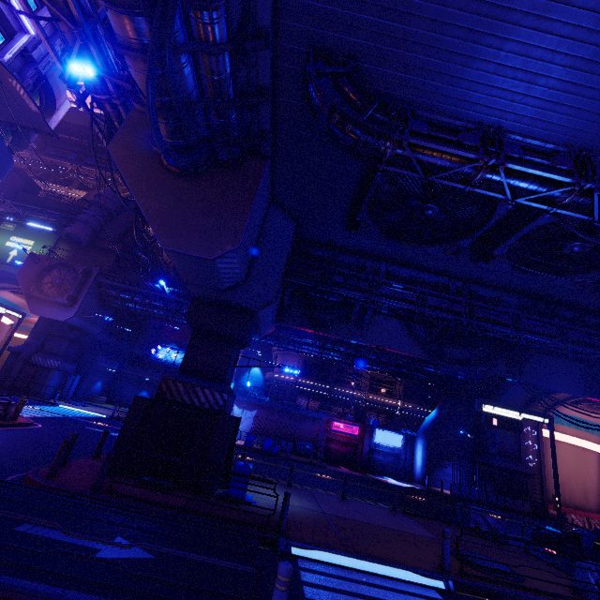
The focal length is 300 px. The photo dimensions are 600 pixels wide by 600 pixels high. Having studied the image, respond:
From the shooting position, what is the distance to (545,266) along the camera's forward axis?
45.4 feet

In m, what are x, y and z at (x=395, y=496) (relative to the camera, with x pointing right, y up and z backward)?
(4.99, -10.29, -15.72)

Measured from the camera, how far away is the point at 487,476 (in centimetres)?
2927

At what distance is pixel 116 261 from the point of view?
37.9m

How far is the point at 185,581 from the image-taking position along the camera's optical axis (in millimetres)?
5836

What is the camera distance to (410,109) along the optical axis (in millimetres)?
7867

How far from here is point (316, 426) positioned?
115 ft

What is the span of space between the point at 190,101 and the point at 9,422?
58.2 feet

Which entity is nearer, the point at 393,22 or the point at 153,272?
the point at 393,22

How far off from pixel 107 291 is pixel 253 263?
1026 inches

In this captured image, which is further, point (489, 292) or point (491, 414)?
point (491, 414)

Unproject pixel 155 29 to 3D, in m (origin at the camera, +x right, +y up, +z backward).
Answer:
(-3.13, 5.85, -6.49)

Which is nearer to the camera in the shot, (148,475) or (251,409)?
(148,475)

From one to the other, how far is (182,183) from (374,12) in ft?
25.1

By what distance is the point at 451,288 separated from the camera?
681 inches

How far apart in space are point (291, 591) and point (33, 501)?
270 inches

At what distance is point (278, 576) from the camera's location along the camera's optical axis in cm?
450

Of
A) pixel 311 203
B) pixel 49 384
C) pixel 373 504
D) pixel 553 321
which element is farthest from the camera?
pixel 49 384

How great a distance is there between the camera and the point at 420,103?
9180 mm

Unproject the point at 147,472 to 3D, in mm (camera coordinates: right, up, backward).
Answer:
(-5566, -6320, -10961)

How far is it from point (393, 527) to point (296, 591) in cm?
792

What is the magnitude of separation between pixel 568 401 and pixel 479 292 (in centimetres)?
2312

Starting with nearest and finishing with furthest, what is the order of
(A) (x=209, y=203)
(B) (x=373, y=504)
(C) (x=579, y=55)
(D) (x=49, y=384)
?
(C) (x=579, y=55) < (A) (x=209, y=203) < (B) (x=373, y=504) < (D) (x=49, y=384)
